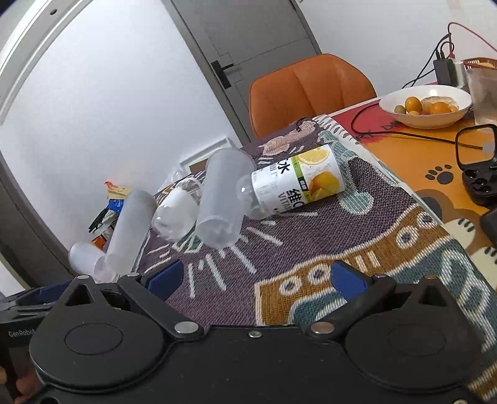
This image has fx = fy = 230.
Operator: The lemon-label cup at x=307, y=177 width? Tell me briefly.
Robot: Probably around 5.8 cm.
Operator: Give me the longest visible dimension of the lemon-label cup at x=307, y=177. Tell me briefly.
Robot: Estimated 10.0 cm.
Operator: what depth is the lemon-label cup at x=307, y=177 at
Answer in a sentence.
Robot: The lemon-label cup at x=307, y=177 sits about 25.3 cm away.
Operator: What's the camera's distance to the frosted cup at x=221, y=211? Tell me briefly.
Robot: 27.8 cm or so.
